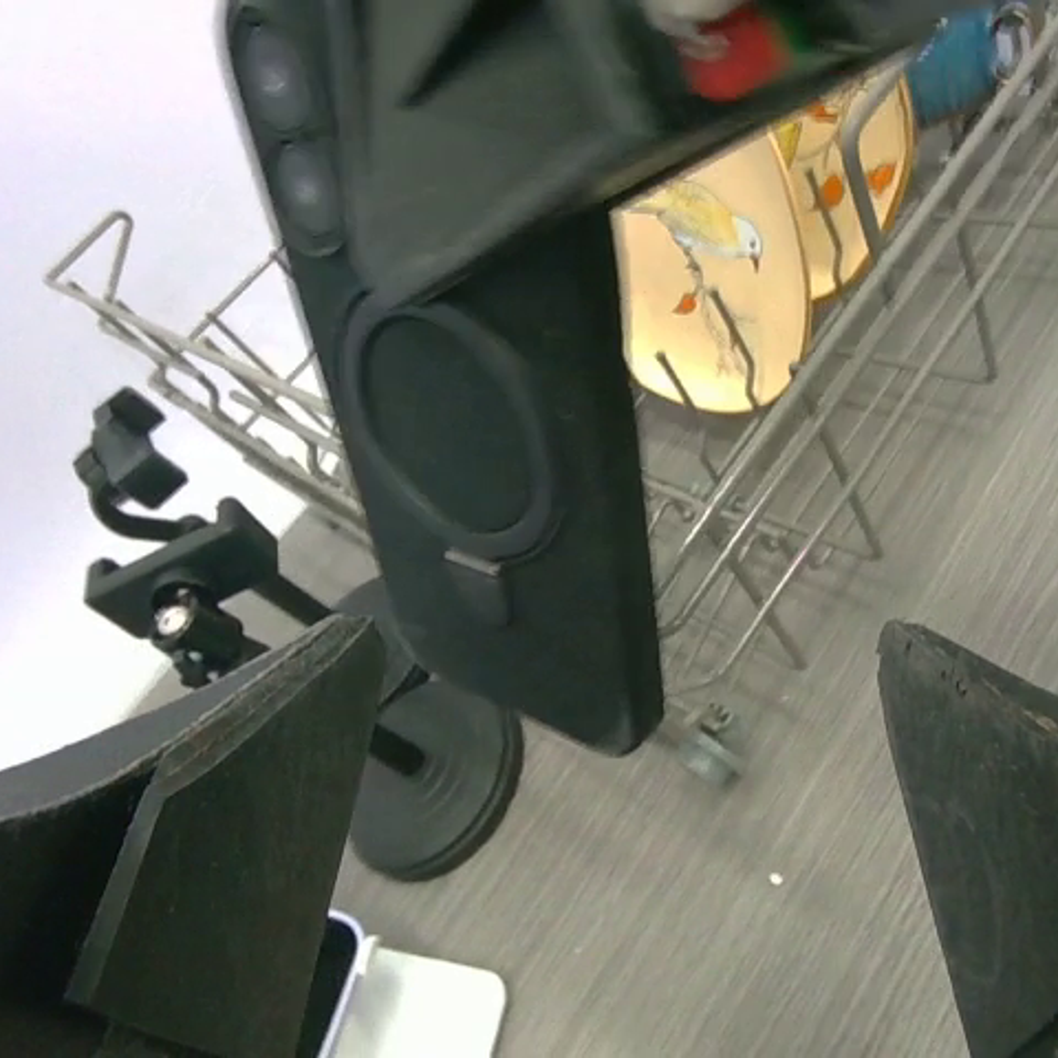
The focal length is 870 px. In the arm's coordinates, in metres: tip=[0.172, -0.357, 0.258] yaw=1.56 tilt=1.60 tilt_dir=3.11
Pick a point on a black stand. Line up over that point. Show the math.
Black stand: pixel (439, 783)
Going straight down, the gripper lands at: (938, 976)
Error right in the image ≈ -0.224 m
Error up in the image ≈ 0.115 m
Image right, in the arm's axes = (cos(yaw), sin(yaw)) = (cos(1.56), sin(1.56)) = (0.011, 1.000)
Image up, in the arm's axes = (-sin(yaw), cos(yaw)) = (-1.000, 0.011)
Move = error right · image right + error up · image up = -0.224 · (0.011, 1.000) + 0.115 · (-1.000, 0.011) = (-0.117, -0.223) m
New position = tip + move = (0.172, -0.357) + (-0.117, -0.223) = (0.055, -0.580) m
Distance to move = √((-0.117)² + (-0.223)²) = 0.252 m
Lined up to begin with (within 0.02 m)? 0.252 ≥ 0.02, so no
